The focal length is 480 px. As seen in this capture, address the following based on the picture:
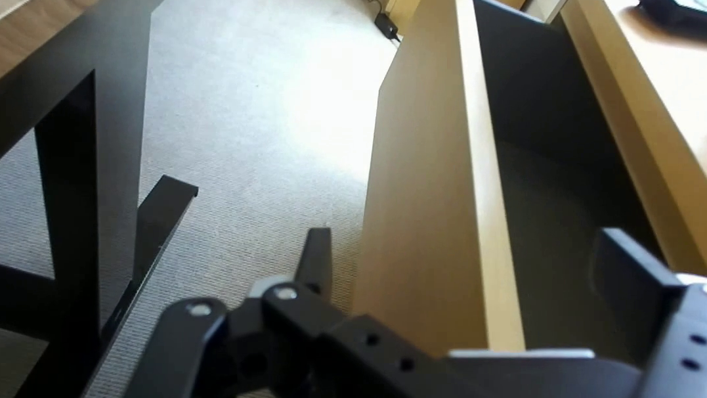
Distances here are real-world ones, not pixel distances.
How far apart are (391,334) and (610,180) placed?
65.7 cm

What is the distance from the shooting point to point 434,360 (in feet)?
0.281

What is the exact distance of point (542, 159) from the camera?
0.634 m

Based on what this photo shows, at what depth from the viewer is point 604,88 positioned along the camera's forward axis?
36.7 cm

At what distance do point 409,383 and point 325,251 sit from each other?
6.5 centimetres

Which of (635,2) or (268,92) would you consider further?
(268,92)

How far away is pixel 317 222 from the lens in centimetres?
111.7

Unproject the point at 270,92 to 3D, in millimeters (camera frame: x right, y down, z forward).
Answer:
(-234, -301, 1360)

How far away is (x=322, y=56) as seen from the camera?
1.569 m

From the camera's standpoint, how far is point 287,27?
5.259 ft

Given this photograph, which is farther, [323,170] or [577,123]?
[323,170]

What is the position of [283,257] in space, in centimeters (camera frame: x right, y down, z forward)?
(-14.7, 12.4, 102.6)

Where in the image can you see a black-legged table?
[75, 184]

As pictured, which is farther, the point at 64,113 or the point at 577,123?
the point at 577,123

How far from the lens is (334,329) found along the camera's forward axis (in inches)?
3.74

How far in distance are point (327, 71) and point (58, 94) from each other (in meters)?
1.266

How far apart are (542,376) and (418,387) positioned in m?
0.028

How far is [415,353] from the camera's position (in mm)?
87
